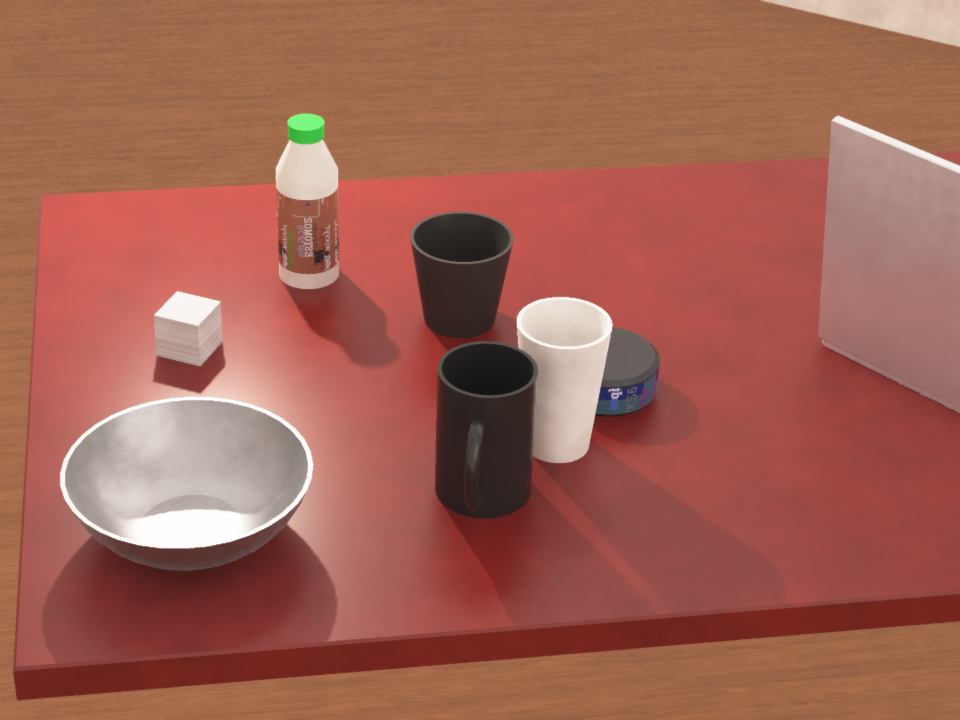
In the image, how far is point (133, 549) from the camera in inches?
52.37

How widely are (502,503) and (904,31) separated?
287.3cm

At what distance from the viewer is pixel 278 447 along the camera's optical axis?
144.7cm

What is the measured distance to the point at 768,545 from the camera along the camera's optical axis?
143.0 cm

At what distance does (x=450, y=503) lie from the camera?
4.757ft

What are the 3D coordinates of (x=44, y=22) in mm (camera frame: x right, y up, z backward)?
(-881, 682, -3990)

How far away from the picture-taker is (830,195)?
1.556 metres

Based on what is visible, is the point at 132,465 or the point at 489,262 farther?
the point at 489,262

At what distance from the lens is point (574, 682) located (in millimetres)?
2434

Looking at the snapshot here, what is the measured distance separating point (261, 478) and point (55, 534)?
153 millimetres

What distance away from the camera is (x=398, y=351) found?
5.334 ft

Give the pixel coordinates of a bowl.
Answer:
[187, 481]

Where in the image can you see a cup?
(460, 285)

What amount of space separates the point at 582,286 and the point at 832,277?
0.230 metres

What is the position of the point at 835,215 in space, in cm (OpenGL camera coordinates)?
(28.2, 11.4, -156.3)

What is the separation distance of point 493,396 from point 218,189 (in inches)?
21.79

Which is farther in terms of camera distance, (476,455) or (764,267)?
(764,267)

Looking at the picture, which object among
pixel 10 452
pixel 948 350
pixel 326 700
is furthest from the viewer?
pixel 10 452

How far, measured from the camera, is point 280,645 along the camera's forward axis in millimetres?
1326
